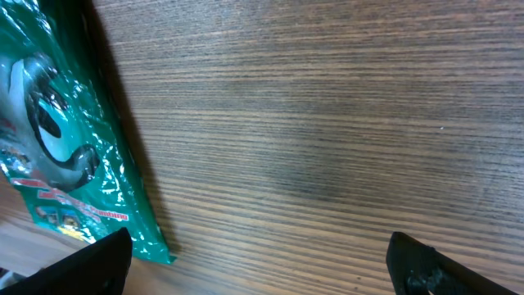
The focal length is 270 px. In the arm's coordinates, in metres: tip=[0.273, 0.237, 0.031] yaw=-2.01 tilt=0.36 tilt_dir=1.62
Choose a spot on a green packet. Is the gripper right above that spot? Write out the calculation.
Green packet: at (68, 164)
Where the gripper would land: (287, 171)
Gap right in the image ≈ -0.135 m
Gap up in the image ≈ -0.018 m, after correcting for the viewing angle (in raw pixels, the point is above the landing spot)
Image right, in the arm's axes = (cos(yaw), sin(yaw)) = (cos(-2.01), sin(-2.01)) = (-0.425, -0.905)
Image up, in the arm's axes = (-sin(yaw), cos(yaw)) = (0.905, -0.425)
Move = gap right × image right + gap up × image up = -0.135 × (-0.425, -0.905) + (-0.018) × (0.905, -0.425) = (0.041, 0.130) m
Target = tip + move = (0.273, 0.237) + (0.041, 0.130) = (0.314, 0.367) m
Length of the move = √(0.041² + 0.130²) = 0.136 m
Lined up (within 0.02 m)? 0.136 ≥ 0.02, so no
